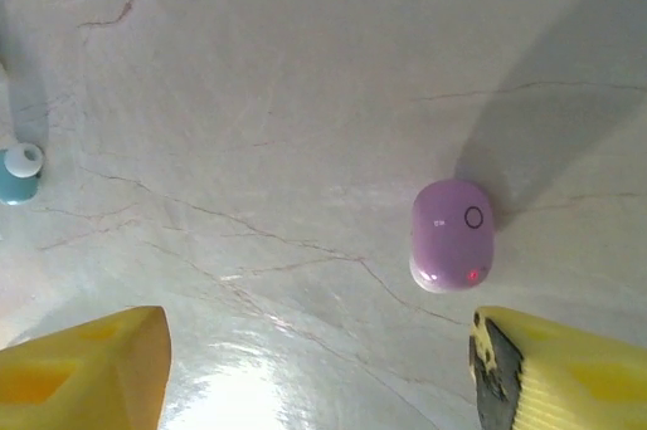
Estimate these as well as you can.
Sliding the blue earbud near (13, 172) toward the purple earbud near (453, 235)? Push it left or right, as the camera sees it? right
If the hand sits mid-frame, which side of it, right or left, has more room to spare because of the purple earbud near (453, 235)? left
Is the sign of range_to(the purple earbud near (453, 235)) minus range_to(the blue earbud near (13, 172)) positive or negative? negative
